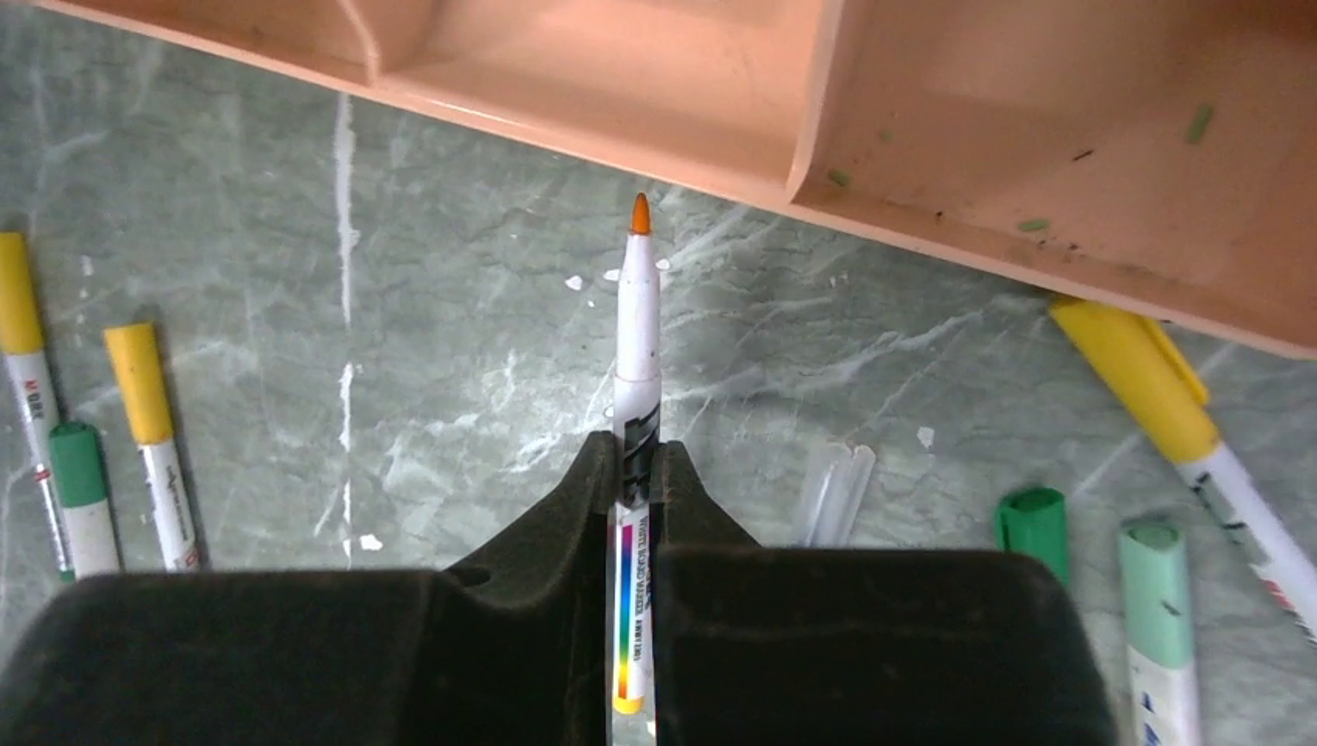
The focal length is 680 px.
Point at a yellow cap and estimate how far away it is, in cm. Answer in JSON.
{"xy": [129, 341], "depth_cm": 21.1}
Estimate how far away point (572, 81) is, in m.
0.126
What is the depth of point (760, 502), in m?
0.177
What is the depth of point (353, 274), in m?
0.190
